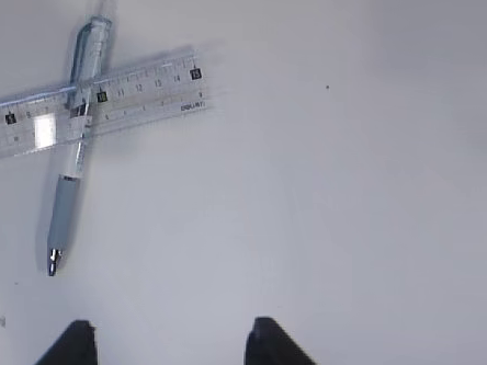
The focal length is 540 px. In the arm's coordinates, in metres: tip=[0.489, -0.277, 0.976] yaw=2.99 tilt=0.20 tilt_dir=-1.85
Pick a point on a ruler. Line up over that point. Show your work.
Ruler: at (163, 88)
Spot straight below the gripper: (154, 191)
Gap right in the picture ≈ 0.005 m
Gap up in the picture ≈ 0.055 m
Picture right, in the arm's axes = (cos(yaw), sin(yaw)) = (cos(2.99), sin(2.99)) = (-0.989, 0.151)
Picture up, in the arm's axes = (-sin(yaw), cos(yaw)) = (-0.151, -0.989)
Move = gap right · picture right + gap up · picture up = 0.005 · (-0.989, 0.151) + 0.055 · (-0.151, -0.989) = (-0.013, -0.054) m
New position = tip + move = (0.489, -0.277) + (-0.013, -0.054) = (0.476, -0.331) m
Length of the move = √((-0.013)² + (-0.054)²) = 0.056 m
Lined up already (within 0.02 m)? 0.056 ≥ 0.02, so no
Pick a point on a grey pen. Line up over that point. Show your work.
Grey pen: at (95, 34)
Spot straight below the gripper: (154, 191)
Gap right in the picture ≈ -0.030 m
Gap up in the picture ≈ 0.082 m
Picture right, in the arm's axes = (cos(yaw), sin(yaw)) = (cos(2.99), sin(2.99)) = (-0.989, 0.151)
Picture up, in the arm's axes = (-sin(yaw), cos(yaw)) = (-0.151, -0.989)
Move = gap right · picture right + gap up · picture up = -0.030 · (-0.989, 0.151) + 0.082 · (-0.151, -0.989) = (0.017, -0.086) m
New position = tip + move = (0.489, -0.277) + (0.017, -0.086) = (0.506, -0.363) m
Length of the move = √(0.017² + (-0.086)²) = 0.088 m
Lined up already (within 0.02 m)? 0.088 ≥ 0.02, so no
